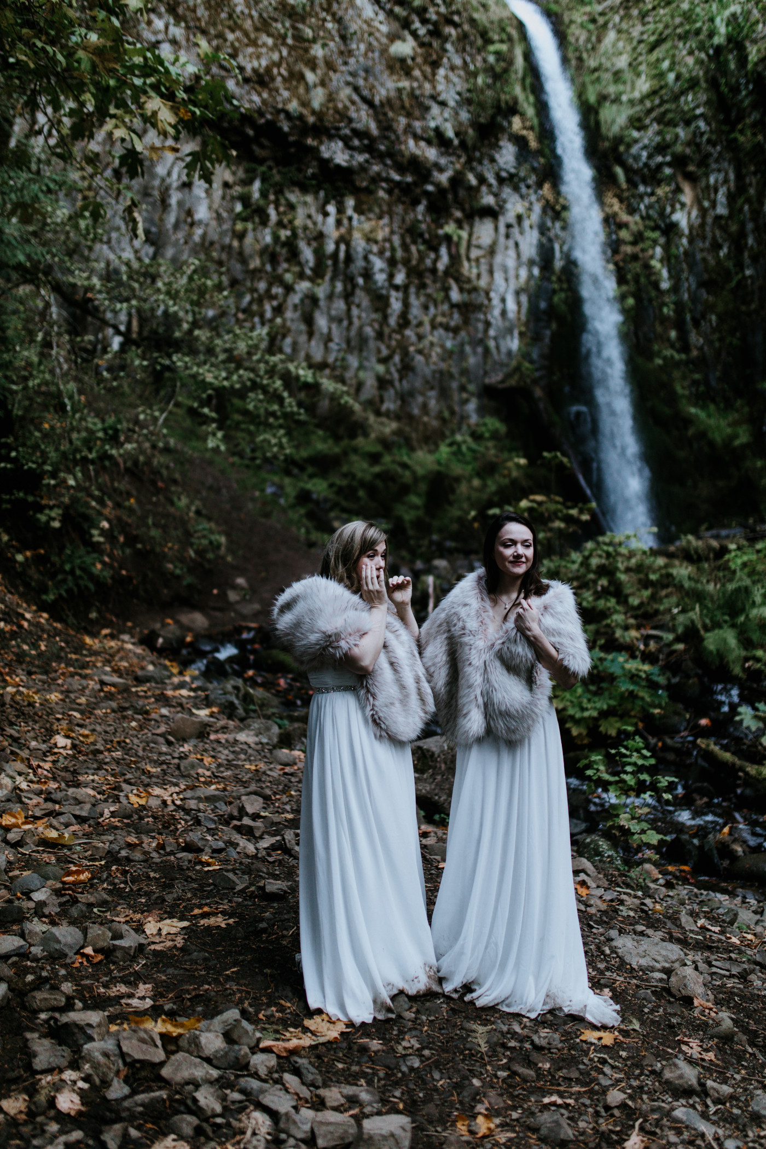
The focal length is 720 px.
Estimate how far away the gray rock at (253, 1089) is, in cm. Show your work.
Edge pixels: (235, 1082), (264, 1093)
Actual size ≈ 10.4 cm
Apparent size = √((264 − 235)² + (1093 − 1082)²) = 31 px
Depth = focal length × actual size ÷ apparent size = 720 × 10.4 ÷ 31 = 241.5 cm
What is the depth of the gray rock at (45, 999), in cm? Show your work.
Edge pixels: (24, 1001), (66, 999)
Actual size ≈ 15.8 cm
Apparent size = √((66 − 24)² + (1001 − 999)²) = 42 px
Depth = focal length × actual size ÷ apparent size = 720 × 15.8 ÷ 42 = 270.9 cm
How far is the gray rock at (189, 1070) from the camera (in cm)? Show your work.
Edge pixels: (166, 1061), (215, 1082)
Actual size ≈ 17.8 cm
Apparent size = √((215 − 166)² + (1082 − 1061)²) = 53 px
Depth = focal length × actual size ÷ apparent size = 720 × 17.8 ÷ 53 = 241.8 cm
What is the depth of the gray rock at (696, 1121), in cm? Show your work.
Edge pixels: (674, 1110), (716, 1133)
Actual size ≈ 16.4 cm
Apparent size = √((716 − 674)² + (1133 − 1110)²) = 48 px
Depth = focal length × actual size ÷ apparent size = 720 × 16.4 ÷ 48 = 246.0 cm
